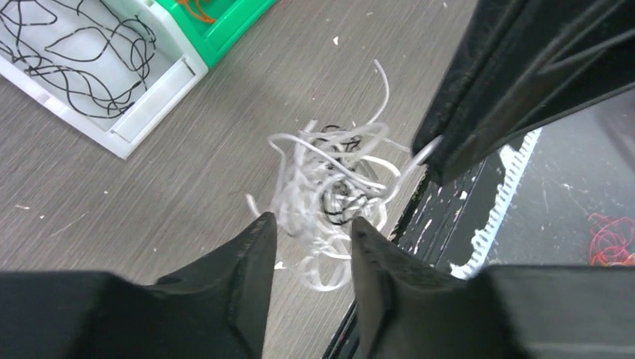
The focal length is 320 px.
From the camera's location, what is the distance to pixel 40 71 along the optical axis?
305mm

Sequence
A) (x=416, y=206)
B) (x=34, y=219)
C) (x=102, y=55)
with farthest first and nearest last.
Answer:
(x=416, y=206) → (x=102, y=55) → (x=34, y=219)

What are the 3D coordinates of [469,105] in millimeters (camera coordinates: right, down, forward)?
(39, -19, 82)

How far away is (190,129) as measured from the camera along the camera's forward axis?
1.122 ft

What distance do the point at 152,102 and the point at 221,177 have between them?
0.10 metres

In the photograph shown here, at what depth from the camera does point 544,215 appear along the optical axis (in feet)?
1.55

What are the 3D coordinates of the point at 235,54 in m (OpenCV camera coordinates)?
(-0.092, -0.142, 0.363)

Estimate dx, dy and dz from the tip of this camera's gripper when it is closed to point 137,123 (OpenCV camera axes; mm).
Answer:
(-161, -70, 143)

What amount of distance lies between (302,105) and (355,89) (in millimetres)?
74

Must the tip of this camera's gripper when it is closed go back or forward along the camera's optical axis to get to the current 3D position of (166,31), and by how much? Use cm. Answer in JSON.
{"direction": "forward", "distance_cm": 12.9}

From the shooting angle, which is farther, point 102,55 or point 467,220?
point 467,220

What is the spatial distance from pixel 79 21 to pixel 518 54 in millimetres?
386

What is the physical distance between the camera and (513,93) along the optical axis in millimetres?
77

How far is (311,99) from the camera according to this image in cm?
38.5

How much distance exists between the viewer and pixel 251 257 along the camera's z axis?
0.307 feet

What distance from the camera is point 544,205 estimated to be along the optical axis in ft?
1.56

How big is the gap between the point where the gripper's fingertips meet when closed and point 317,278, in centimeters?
23.7

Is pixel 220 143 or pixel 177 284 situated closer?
pixel 177 284

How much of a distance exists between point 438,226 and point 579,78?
1.132 ft

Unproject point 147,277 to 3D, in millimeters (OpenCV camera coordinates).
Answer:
(-168, 95, 318)

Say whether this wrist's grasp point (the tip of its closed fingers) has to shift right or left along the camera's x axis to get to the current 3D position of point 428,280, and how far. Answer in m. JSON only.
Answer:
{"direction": "right", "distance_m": 0.028}

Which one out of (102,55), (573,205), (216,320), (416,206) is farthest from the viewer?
(573,205)

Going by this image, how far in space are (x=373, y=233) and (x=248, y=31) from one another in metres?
0.33

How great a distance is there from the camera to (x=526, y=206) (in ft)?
1.53

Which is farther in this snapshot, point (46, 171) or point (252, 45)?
point (252, 45)

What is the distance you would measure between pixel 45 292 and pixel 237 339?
2.01 inches

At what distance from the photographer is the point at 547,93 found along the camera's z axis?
0.09 meters
